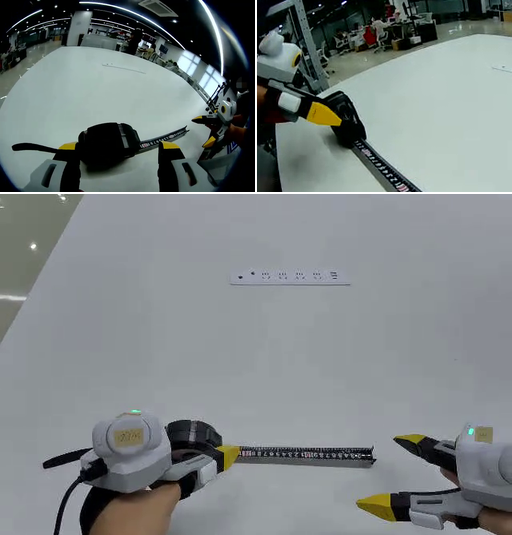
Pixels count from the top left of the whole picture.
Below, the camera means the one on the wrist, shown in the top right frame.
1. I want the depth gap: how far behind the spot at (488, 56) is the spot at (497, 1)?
185.4 inches
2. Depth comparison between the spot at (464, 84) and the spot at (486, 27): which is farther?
the spot at (486, 27)
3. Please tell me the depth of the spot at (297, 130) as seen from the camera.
18.5 inches
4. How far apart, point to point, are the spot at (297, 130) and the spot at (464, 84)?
16.8 inches
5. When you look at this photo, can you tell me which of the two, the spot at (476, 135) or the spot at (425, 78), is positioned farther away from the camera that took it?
the spot at (425, 78)
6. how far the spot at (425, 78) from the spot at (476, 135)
11.1 inches
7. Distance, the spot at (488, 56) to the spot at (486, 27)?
202.6 inches
